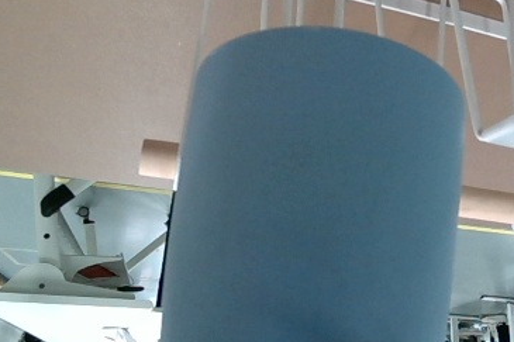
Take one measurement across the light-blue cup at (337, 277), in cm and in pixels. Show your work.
True size ≈ 6.2 cm
Opposite edges: (167, 260), (450, 289)
Size in the image = √((450 - 167)² + (289 - 260)²) = 284 px
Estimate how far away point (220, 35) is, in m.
0.400
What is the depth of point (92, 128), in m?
0.543
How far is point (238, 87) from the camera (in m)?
0.110
